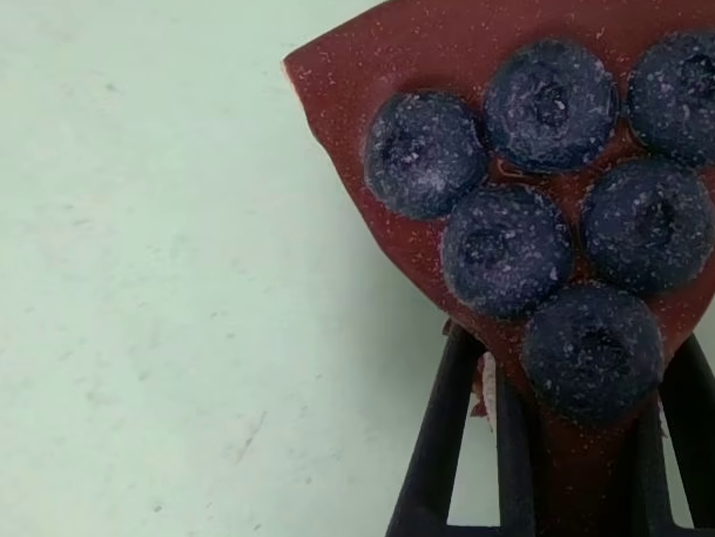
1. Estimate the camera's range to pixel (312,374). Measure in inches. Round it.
6 inches.
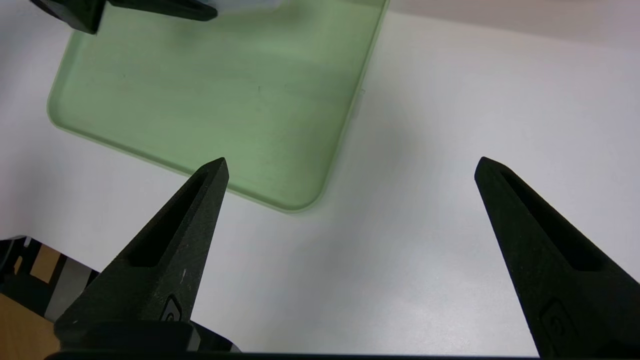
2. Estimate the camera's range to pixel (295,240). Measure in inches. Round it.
13 inches.
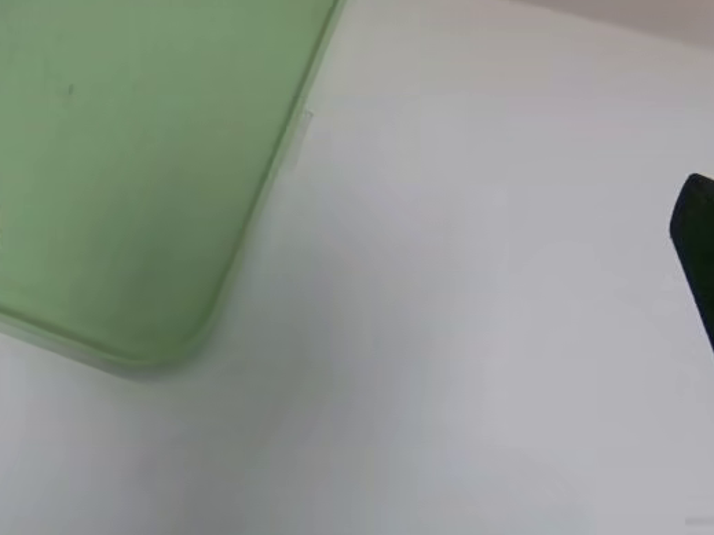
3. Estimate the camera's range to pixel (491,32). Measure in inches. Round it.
17 inches.
